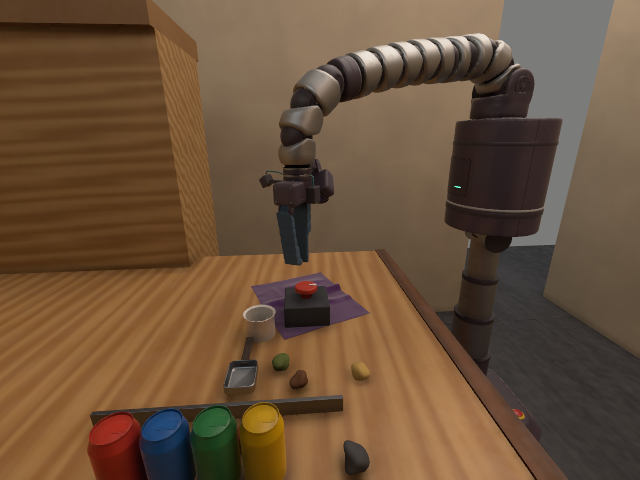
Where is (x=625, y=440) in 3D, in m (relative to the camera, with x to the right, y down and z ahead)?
(1.298, 0.852, 1.336)

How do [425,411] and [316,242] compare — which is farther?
[316,242]

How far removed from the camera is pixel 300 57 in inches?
68.08

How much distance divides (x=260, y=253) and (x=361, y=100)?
112.5cm

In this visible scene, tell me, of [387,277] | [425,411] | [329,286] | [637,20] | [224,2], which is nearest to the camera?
[425,411]

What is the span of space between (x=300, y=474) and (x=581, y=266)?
8.303 ft

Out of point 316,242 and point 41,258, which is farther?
point 316,242

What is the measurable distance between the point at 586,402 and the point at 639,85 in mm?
1752

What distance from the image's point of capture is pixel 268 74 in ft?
5.720

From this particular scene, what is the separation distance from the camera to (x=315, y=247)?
2.086 meters

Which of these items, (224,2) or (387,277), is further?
(224,2)

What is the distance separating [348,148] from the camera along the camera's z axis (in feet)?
6.239

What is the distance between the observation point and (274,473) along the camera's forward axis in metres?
0.395

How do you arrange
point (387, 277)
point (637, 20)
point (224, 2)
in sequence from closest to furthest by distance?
1. point (387, 277)
2. point (224, 2)
3. point (637, 20)

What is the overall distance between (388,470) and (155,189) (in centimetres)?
98.7

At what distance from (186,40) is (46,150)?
1.983ft

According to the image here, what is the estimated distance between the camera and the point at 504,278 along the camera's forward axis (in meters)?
2.839

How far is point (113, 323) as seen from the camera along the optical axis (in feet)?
2.568

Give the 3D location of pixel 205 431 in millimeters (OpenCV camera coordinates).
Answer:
(-138, 231, 380)

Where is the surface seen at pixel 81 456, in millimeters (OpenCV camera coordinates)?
(-347, 315, 457)

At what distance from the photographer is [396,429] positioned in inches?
19.49

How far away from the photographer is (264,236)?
203.5cm

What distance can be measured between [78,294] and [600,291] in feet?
9.091
